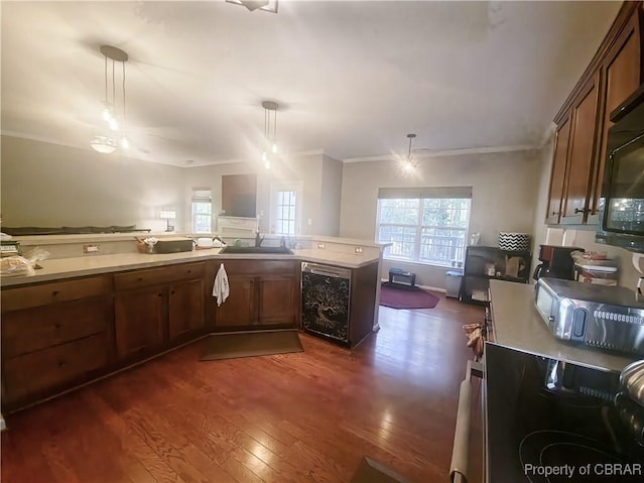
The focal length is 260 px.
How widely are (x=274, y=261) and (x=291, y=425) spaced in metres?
1.58

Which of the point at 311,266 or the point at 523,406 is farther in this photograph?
the point at 311,266

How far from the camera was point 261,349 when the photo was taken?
8.58 ft

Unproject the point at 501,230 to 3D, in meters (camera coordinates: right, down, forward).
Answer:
(3.08, -0.19, 4.43)

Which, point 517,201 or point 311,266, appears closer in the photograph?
point 311,266

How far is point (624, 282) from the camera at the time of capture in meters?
1.50

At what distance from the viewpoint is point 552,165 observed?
2.51m

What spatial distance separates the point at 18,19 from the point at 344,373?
144 inches

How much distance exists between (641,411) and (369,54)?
2.31m

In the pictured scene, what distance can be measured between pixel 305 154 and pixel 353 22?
3.69 meters

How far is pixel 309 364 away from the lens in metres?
2.40

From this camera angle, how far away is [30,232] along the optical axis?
15.7 ft

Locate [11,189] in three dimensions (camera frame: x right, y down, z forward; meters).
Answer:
(-5.89, -0.99, 4.90)

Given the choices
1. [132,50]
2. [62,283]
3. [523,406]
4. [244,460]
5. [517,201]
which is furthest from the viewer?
[517,201]

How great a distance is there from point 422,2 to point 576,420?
1986mm

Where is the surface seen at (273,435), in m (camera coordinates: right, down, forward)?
(-0.30, 1.22, 1.62)

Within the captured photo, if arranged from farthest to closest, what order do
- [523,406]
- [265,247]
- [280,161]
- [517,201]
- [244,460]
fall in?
1. [280,161]
2. [517,201]
3. [265,247]
4. [244,460]
5. [523,406]

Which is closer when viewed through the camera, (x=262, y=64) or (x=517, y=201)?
(x=262, y=64)

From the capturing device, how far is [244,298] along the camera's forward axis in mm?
2864

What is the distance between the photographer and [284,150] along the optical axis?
17.0 ft

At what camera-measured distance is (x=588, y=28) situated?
161 cm

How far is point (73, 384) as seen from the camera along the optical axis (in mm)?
1917

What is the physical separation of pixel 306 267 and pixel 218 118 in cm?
249
